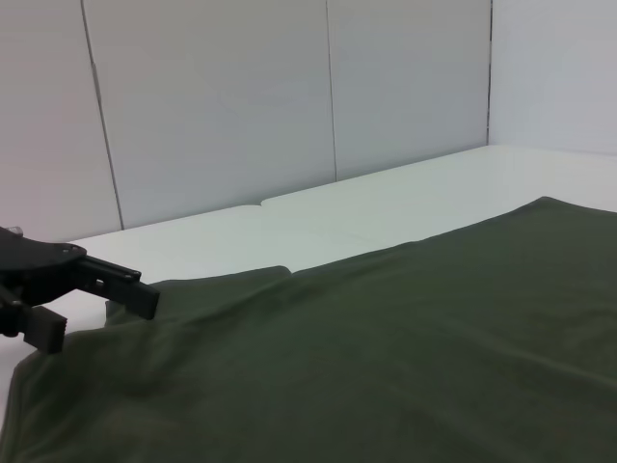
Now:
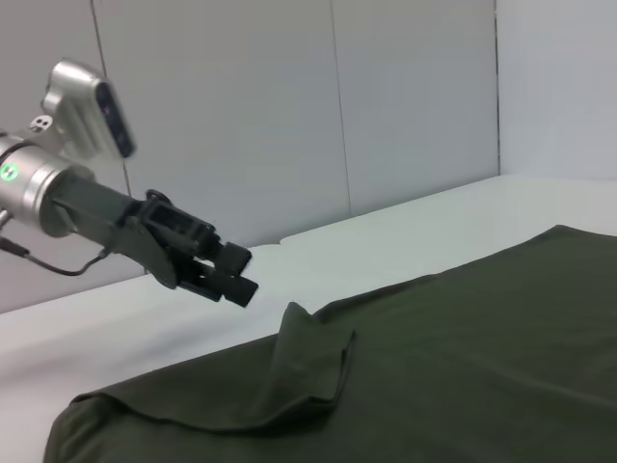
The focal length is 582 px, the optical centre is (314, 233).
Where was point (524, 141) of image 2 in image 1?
[514, 111]
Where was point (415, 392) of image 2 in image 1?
[391, 358]
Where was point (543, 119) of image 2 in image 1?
[534, 89]
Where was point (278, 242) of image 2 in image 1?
[258, 203]
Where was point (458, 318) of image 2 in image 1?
[438, 286]
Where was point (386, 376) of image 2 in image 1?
[361, 342]
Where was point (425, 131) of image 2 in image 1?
[414, 96]
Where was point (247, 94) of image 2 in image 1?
[231, 47]
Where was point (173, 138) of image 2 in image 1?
[152, 90]
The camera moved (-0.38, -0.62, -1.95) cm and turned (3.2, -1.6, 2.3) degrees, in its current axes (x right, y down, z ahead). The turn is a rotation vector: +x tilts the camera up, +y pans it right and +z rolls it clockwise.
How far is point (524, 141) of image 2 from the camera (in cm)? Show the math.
Match in image 1: (514, 111)
Lens distortion: small
Without the rotation = (514, 111) rotated by (-3.2, 1.6, -2.3) degrees = (526, 135)
Shift in y = 135 − 141 = -6 px, too small to triangulate
Depth by eye ≈ 118.5 cm
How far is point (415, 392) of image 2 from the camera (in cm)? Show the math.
Match in image 1: (391, 358)
Lens distortion: small
Without the rotation = (391, 358) rotated by (-3.2, 1.6, -2.3) degrees = (414, 389)
Shift in y = 389 − 392 = -3 px, too small to triangulate
Depth by eye ≈ 44.2 cm
